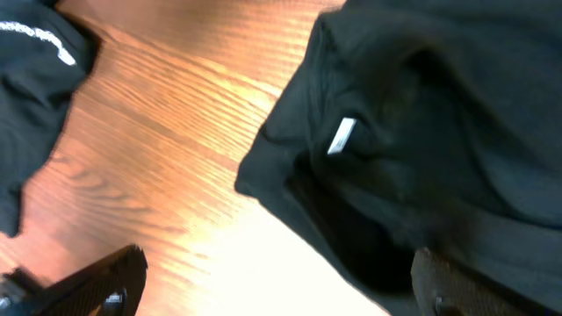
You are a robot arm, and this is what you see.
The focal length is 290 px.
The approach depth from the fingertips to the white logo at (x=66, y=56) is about 0.225 m.
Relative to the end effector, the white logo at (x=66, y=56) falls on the left.
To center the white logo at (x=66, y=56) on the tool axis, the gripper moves 0.214 m to the left and 0.045 m up.
